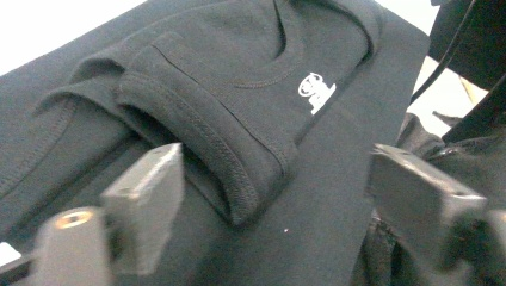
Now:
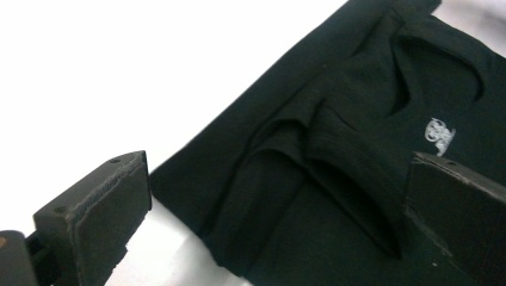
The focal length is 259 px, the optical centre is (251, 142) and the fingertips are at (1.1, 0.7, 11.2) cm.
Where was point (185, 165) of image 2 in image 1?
out of view
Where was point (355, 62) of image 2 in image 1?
[217, 7]
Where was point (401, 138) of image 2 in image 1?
[267, 91]
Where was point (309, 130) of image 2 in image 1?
[124, 71]
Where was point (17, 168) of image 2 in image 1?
out of view
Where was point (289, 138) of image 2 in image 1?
[99, 81]
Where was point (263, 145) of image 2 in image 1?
[63, 88]
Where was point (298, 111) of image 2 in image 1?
[117, 50]
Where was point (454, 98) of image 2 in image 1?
[337, 54]
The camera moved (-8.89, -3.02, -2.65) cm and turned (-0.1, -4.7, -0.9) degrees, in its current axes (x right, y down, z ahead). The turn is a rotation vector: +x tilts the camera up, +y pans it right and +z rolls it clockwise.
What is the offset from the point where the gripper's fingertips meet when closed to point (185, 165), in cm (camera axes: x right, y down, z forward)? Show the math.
Match in image 1: out of view, so can't triangulate
Depth ≈ 16.0 cm
Right of the camera = (x − centre x) × depth ÷ focal length = (185 − 251) × 16.0 ÷ 259 = -4.1 cm
Down from the camera = (y − centre y) × depth ÷ focal length = (165 − 142) × 16.0 ÷ 259 = 1.4 cm
From the fingertips = (right, down, depth) − fingertips = (-4.1, 1.4, 16.0) − (1.1, 0.7, 11.2) = (-5.2, 0.7, 4.8) cm
Is that point where the fingertips would close? no
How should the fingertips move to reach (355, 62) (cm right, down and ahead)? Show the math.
Match in image 1: (217, 7)
Lens distortion: small
Without the rotation = (217, 7) rotated by (0.1, 4.7, 0.9) degrees = (241, 7)
Disparity in x = 241 − 355 = -114 px
Pixels from centre = 241 − 251 = -10 px
Depth = (focal length × move right − pixels from centre × move ahead) ÷ disparity = (259 × (-8.89) − (-10) × (-2.65)) ÷ (-114) = (-2302.51 − 26.5) ÷ (-114) = -2329.01 ÷ (-114) = 20.4 cm
Right of the camera = (x − centre x) × depth ÷ focal length = (355 − 251) × 20.4 ÷ 259 = 8.2 cm
Down from the camera = (y − centre y) × depth ÷ focal length = (62 − 142) × 20.4 ÷ 259 = -6.3 cm
From the fingertips = (right, down, depth) − fingertips = (8.2, -6.3, 20.4) − (1.1, 0.7, 11.2) = (7.1, -7.0, 9.2) cm
Is that point where the fingertips would close? no
